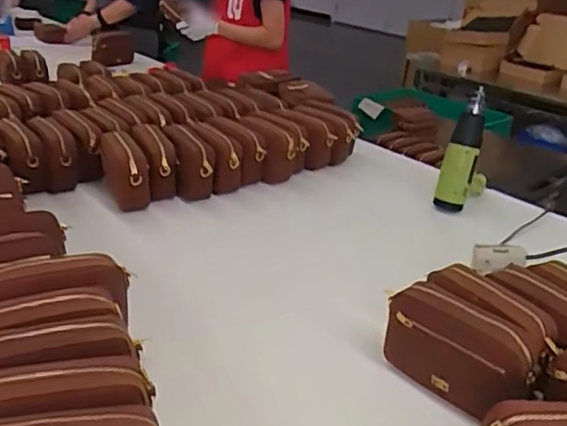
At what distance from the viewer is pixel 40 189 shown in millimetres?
1244

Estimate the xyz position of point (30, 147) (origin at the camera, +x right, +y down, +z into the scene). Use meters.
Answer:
(-0.518, -0.133, 1.228)

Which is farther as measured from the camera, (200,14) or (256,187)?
(200,14)

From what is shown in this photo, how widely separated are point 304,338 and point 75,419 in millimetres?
473

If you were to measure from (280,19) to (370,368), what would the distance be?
149.8cm

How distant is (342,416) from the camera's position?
2.610ft

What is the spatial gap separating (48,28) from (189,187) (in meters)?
1.595

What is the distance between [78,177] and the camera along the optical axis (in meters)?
1.272

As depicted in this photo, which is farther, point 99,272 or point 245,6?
point 245,6

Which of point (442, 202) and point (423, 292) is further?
point (442, 202)

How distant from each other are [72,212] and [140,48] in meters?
1.205

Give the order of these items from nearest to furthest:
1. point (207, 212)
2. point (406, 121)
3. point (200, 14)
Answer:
point (207, 212)
point (200, 14)
point (406, 121)

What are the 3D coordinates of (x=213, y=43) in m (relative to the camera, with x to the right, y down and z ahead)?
(-0.246, -0.590, 2.099)

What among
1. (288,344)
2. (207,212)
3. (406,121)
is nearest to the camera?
(288,344)

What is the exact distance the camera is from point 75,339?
2.202 ft

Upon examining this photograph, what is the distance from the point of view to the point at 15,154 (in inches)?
45.84

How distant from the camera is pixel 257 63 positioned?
6.955 ft

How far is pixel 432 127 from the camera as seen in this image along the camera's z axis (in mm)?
2204

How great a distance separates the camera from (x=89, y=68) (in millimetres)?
1654

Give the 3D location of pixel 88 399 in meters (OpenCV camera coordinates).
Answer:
(-0.192, 0.183, 0.591)

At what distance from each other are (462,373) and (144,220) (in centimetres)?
70.1

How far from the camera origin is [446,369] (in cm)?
77.4

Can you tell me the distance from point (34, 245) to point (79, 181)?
0.461m
